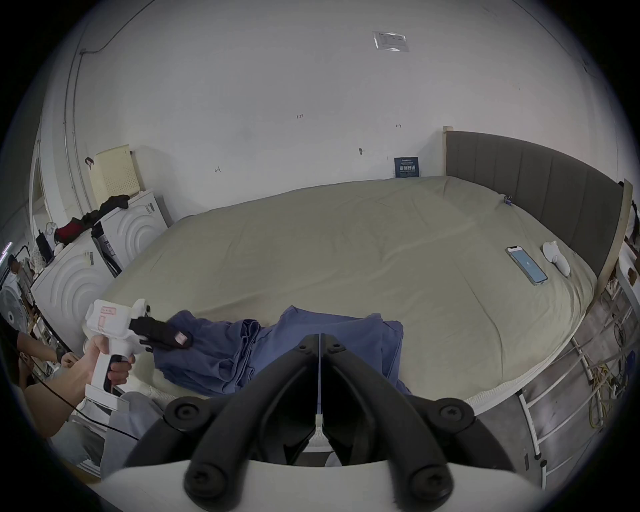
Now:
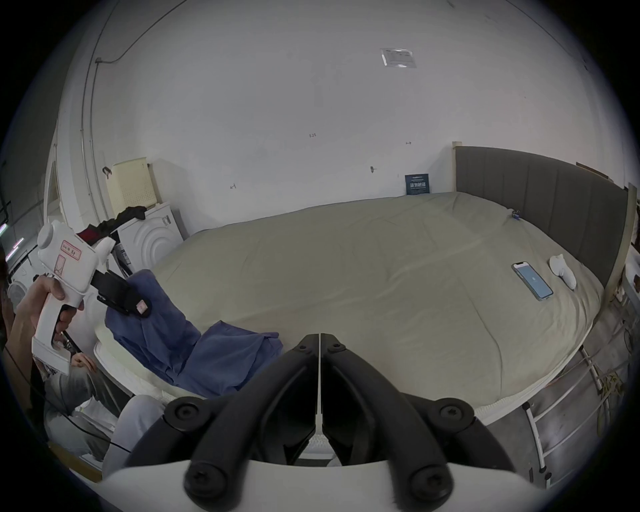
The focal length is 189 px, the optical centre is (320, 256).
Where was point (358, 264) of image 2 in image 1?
[350, 245]
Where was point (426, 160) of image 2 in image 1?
[416, 143]
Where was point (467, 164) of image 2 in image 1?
[458, 149]
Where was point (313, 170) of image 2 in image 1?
[300, 151]
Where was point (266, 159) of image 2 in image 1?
[251, 141]
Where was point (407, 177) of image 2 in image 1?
[396, 160]
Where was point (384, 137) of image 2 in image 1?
[374, 119]
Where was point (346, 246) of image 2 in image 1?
[336, 227]
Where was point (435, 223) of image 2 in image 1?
[427, 205]
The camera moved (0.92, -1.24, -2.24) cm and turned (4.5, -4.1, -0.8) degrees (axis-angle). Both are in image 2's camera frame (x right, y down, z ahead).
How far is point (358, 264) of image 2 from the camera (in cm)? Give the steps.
In image 1: (350, 245)
Lens distortion: small
With the camera's turn undone = (350, 245) rotated by (-4.5, 4.1, 0.8) degrees = (364, 260)
Shift in x = 364 - 358 = 6 px, too small to triangulate
Depth by eye ≈ 51.0 cm
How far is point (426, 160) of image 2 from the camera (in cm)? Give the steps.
In image 1: (416, 143)
Lens distortion: too large to triangulate
Depth by eye ≈ 103.6 cm
